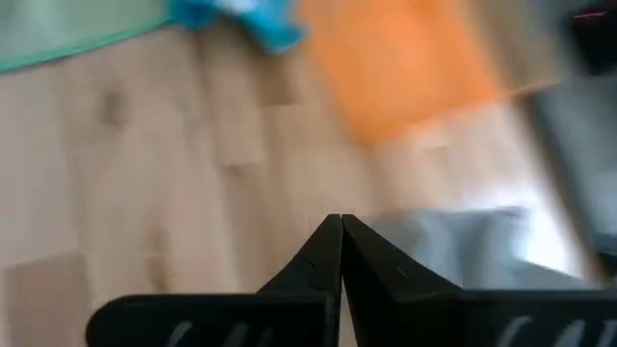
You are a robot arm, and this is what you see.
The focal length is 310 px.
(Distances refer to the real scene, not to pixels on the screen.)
**Give me the direct distance from point <396, 173> to point <104, 143>. Reply in plain English.**
Estimated: 9.8 in.

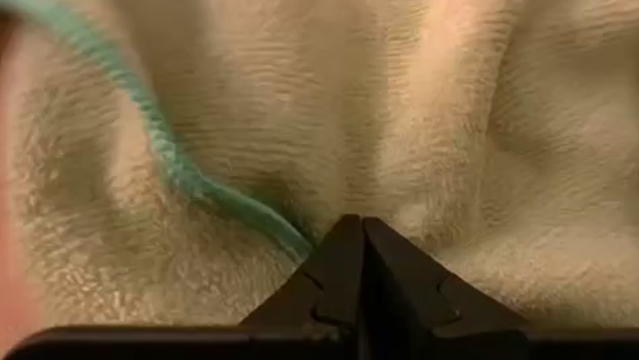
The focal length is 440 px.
**Give me the direct distance from point <428, 223> to point <104, 195>. Reply in plain English.**
Estimated: 3.0 in.

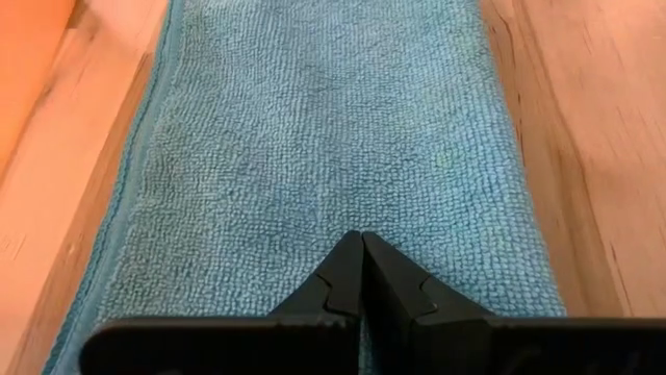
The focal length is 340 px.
**Give me the direct distance from point <438, 85> to point <135, 27>. Reply in plain English.**
Estimated: 5.6 in.

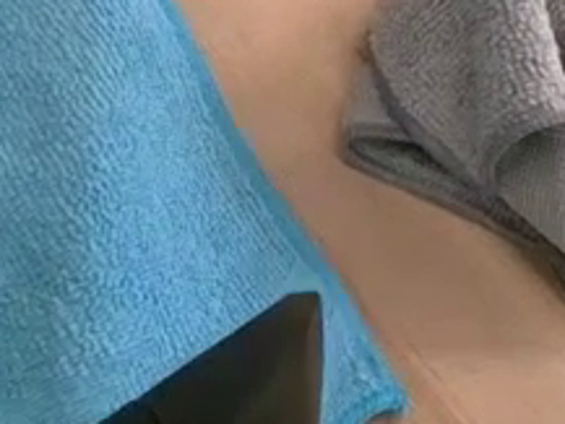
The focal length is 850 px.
**Give me the direct distance from point <27, 352> to point <6, 355>. Reply in plain English.**
Estimated: 0.2 in.

